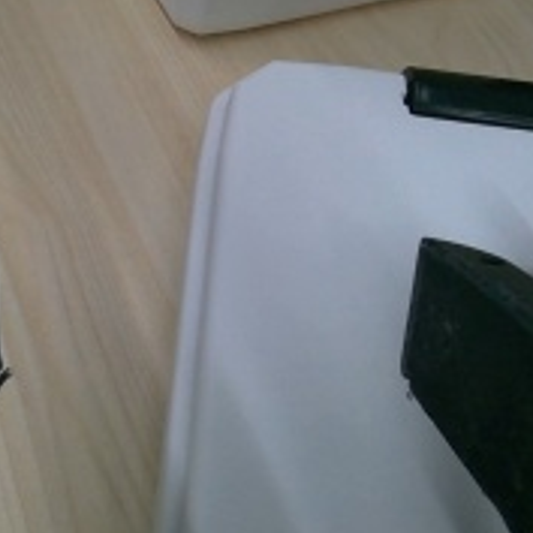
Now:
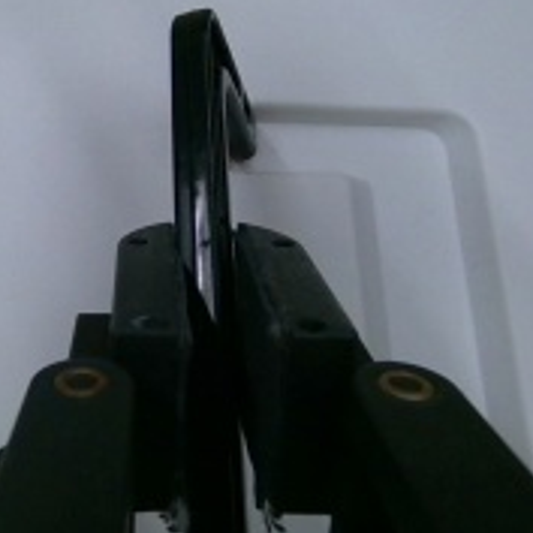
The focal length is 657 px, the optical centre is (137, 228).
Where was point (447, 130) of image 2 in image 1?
out of view
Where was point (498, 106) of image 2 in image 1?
out of view
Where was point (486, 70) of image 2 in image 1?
out of view
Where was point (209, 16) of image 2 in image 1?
out of view
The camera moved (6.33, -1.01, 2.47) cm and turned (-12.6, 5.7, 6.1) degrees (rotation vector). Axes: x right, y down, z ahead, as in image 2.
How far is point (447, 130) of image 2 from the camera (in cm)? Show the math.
Match in image 1: out of view, so can't triangulate
Depth by eye ~ 15.1 cm
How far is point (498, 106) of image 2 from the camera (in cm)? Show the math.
Match in image 1: out of view, so can't triangulate
Depth by eye ~ 15.1 cm
